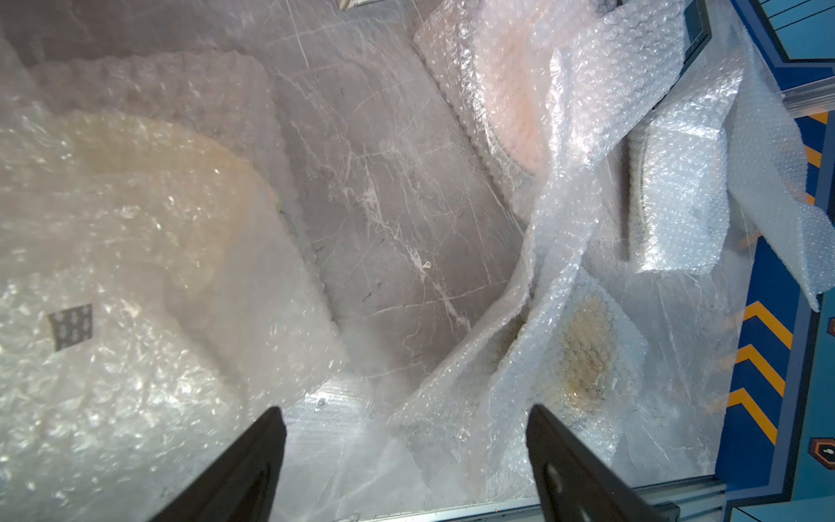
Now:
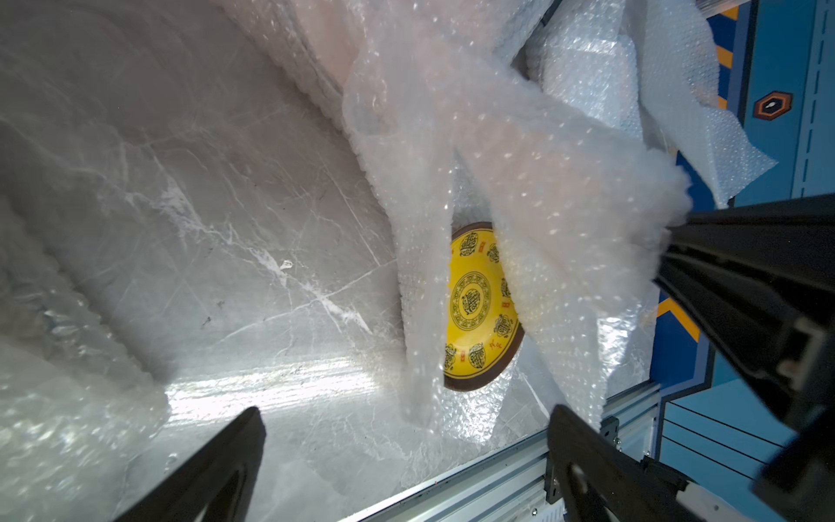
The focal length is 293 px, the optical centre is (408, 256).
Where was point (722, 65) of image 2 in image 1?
[810, 164]
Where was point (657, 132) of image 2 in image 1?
[739, 214]
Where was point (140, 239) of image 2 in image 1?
[344, 222]
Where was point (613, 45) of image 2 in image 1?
[716, 132]
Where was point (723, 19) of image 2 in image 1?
[812, 122]
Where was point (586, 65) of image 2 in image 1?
[688, 146]
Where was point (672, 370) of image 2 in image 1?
[742, 471]
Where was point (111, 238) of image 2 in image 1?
[329, 217]
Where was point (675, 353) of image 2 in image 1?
[747, 453]
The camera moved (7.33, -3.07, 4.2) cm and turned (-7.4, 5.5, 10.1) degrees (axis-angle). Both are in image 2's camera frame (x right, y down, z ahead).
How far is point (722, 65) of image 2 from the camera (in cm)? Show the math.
In image 1: (810, 164)
Lens distortion: small, but non-square pixels can throw off triangulation
Estimated depth ≈ 56.7 cm
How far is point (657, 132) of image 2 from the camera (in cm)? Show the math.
In image 1: (739, 214)
Lens distortion: small
Corrected for the turn = (739, 214) rotated by (7.4, -5.5, -10.1) degrees = (677, 128)
Disparity in x = 677 - 657 = 20 px
Pixels from centre = 677 - 408 = 269 px
Depth = (focal length * move right - pixels from centre * move ahead) / disparity = (293 * 7.33 - 269 * 4.2) / 20 = (2147.69 - 1129.8) / 20 = 1017.89 / 20 = 50.9 cm
